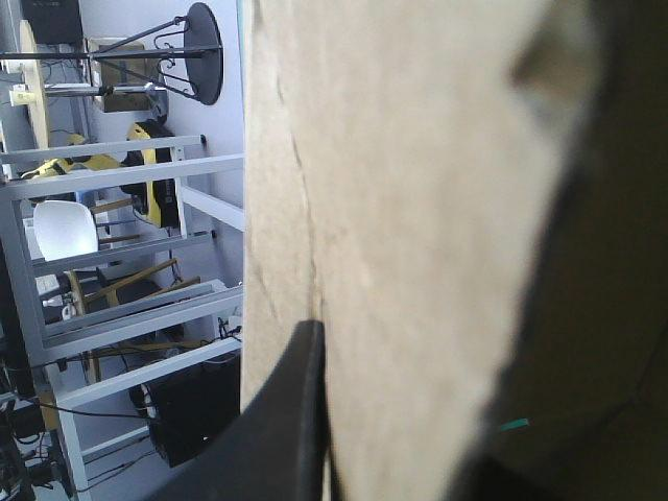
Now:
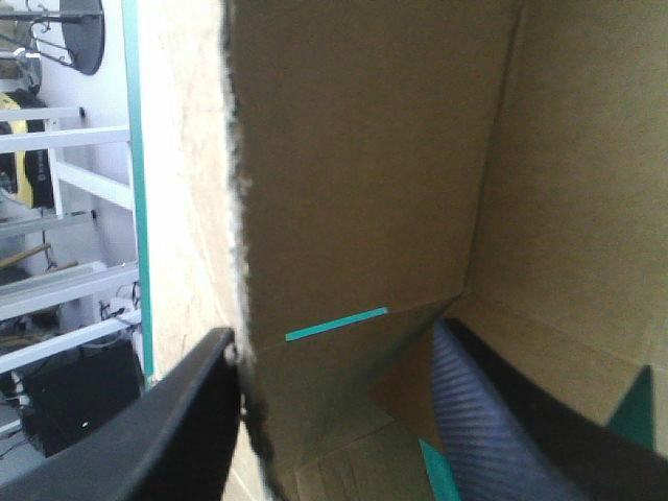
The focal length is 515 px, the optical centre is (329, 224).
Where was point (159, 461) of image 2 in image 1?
on the gripper
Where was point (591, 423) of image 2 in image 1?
on the gripper
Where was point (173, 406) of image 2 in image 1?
on the gripper
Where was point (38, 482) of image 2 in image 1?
on the gripper
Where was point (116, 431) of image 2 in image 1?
on the gripper
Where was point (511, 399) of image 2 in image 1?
on the gripper
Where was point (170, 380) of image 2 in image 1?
on the gripper
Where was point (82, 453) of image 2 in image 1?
on the gripper
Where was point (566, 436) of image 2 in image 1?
on the gripper
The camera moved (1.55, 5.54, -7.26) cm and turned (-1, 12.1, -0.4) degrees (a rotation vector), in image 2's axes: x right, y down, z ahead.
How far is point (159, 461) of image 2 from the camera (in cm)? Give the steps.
In image 1: it moves with the camera, so can't triangulate
Depth by eye ≈ 6.8 cm
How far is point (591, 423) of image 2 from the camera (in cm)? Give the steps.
In image 1: it moves with the camera, so can't triangulate
Depth by eye ≈ 7.6 cm
